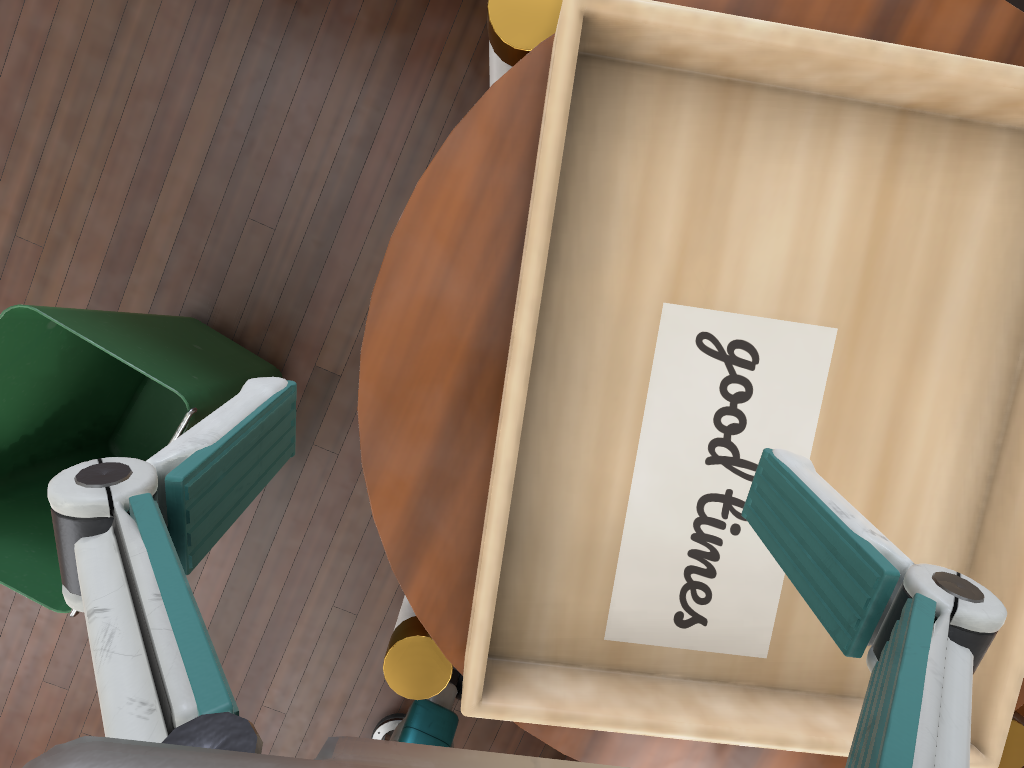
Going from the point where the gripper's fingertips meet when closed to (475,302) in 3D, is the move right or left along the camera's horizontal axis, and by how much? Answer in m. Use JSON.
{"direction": "left", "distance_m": 0.026}

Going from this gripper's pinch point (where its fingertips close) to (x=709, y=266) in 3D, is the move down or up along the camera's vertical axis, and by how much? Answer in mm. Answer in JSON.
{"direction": "up", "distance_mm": 85}

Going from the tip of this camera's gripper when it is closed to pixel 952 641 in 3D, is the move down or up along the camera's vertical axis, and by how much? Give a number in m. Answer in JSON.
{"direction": "down", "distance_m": 0.029}

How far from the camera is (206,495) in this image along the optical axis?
0.391ft

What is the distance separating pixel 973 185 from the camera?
30.5 centimetres

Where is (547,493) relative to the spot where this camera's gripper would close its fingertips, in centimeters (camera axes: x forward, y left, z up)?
(14.7, -1.5, -4.2)

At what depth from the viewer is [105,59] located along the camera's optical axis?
876 millimetres

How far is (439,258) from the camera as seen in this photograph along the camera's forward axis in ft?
1.014

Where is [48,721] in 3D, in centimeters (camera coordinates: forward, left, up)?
(101.4, 84.3, -61.4)

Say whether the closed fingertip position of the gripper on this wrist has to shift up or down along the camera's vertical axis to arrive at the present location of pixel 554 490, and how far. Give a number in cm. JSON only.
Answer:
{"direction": "down", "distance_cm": 4.0}

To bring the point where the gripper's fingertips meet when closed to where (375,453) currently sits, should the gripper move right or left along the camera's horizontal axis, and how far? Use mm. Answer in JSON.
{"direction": "left", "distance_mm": 84}

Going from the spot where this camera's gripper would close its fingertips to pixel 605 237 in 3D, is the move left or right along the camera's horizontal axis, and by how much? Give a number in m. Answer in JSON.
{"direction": "right", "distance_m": 0.045}

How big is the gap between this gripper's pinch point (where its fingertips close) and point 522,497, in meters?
0.154

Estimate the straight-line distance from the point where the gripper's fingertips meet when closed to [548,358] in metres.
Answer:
0.142

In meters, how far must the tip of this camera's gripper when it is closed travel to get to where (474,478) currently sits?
0.161

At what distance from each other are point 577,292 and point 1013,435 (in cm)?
26.1

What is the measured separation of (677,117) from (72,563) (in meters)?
0.309

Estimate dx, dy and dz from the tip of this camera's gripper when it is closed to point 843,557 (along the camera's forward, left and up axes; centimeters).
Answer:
(-4.1, -7.2, -2.0)

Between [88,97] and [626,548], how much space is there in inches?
42.29

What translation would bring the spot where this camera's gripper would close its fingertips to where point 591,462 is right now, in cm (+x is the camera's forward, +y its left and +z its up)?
(14.6, -4.0, -2.4)
